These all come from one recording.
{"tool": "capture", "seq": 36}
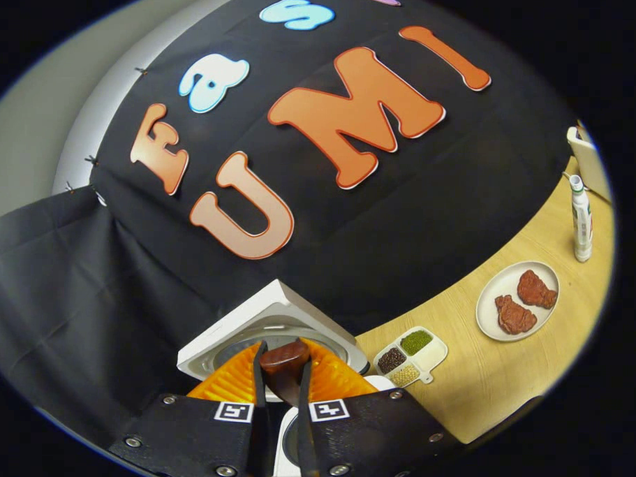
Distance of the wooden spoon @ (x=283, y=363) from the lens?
9.9 centimetres

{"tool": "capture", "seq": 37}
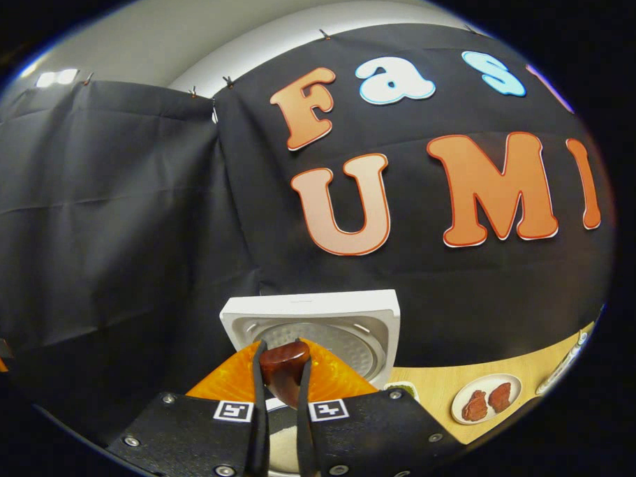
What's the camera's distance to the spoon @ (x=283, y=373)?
9.8 centimetres

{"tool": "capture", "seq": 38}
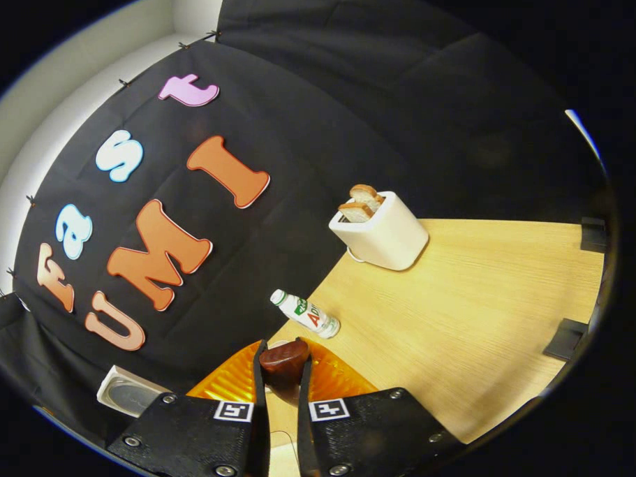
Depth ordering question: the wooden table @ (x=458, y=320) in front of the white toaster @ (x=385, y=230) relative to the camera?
yes

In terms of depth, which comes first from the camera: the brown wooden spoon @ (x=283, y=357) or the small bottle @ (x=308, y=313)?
the brown wooden spoon

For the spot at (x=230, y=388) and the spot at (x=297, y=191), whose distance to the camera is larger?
the spot at (x=297, y=191)

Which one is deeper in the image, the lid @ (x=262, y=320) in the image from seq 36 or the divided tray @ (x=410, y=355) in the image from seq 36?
the divided tray

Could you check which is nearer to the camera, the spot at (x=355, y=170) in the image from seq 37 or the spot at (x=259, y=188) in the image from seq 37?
the spot at (x=355, y=170) in the image from seq 37

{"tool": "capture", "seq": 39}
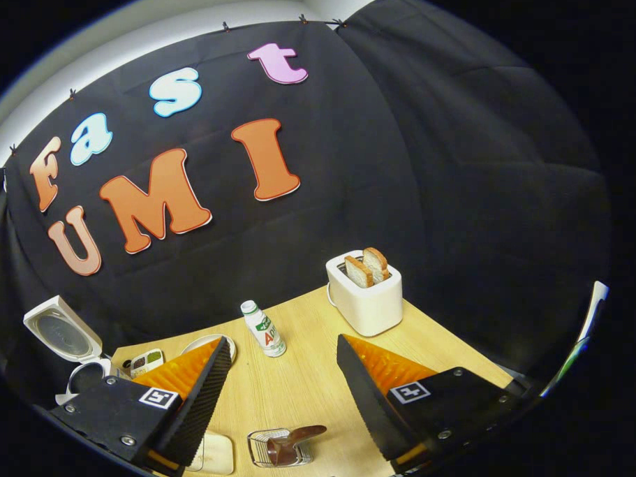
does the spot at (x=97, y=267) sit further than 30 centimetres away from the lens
yes

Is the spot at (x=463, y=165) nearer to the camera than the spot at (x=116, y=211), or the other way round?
the spot at (x=116, y=211)

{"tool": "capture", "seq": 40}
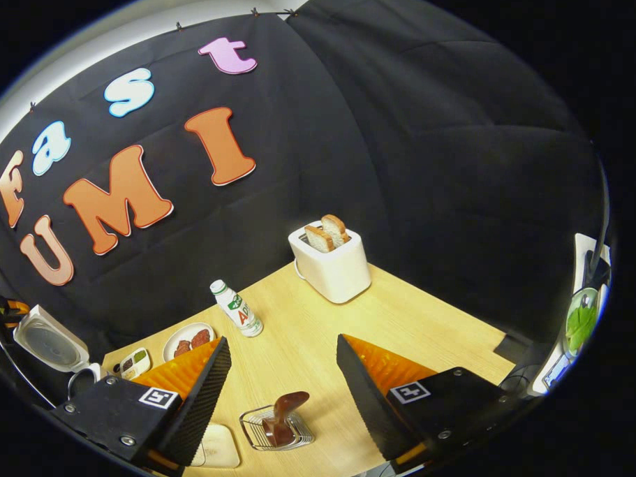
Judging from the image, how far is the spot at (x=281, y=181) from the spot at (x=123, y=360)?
98.9 centimetres

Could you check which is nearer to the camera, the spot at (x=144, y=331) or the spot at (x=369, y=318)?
the spot at (x=369, y=318)

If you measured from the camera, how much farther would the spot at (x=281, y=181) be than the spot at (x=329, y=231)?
29.3 centimetres

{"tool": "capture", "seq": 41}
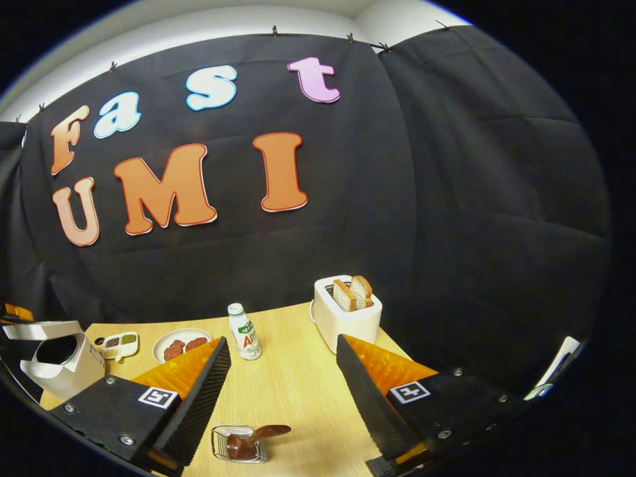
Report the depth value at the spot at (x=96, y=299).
59.9 centimetres

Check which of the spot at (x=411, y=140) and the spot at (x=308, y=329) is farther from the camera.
the spot at (x=411, y=140)

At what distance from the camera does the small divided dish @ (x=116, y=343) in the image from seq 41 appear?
45.0 centimetres

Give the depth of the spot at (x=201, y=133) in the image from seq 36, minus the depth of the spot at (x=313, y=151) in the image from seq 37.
-16.9 centimetres

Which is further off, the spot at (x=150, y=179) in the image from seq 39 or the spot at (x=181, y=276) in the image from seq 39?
the spot at (x=181, y=276) in the image from seq 39

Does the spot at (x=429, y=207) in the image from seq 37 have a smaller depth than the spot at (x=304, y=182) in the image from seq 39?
yes

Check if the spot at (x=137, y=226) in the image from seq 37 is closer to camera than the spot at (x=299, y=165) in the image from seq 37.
yes

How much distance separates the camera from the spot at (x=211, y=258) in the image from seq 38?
70.4 centimetres

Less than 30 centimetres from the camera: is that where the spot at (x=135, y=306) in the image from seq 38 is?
no

